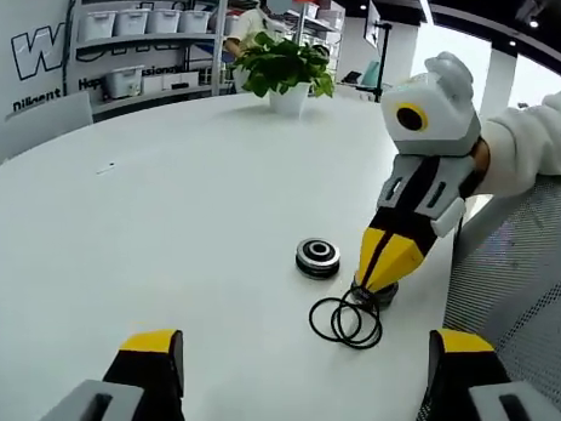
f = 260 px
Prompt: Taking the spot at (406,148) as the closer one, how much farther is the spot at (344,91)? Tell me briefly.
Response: The range offset of the spot at (344,91) beyond the spot at (406,148) is 72.6 inches.

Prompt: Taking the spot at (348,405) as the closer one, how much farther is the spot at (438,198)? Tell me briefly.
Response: The range offset of the spot at (438,198) beyond the spot at (348,405) is 1.6 inches.

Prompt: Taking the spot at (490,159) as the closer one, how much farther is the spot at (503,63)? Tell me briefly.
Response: The range offset of the spot at (503,63) beyond the spot at (490,159) is 113.3 inches.

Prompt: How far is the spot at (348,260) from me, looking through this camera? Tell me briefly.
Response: Along the camera's viewing axis, the spot at (348,260) is 10.2 inches out.

